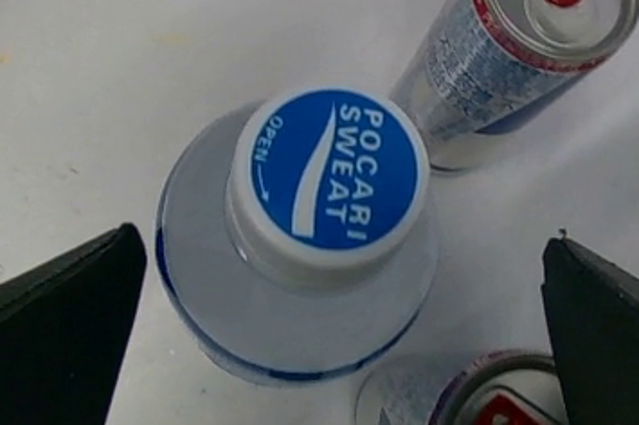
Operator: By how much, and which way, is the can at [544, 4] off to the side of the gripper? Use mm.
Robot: Right 56 mm
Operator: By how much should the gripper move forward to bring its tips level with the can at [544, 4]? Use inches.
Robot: About 3.4 in
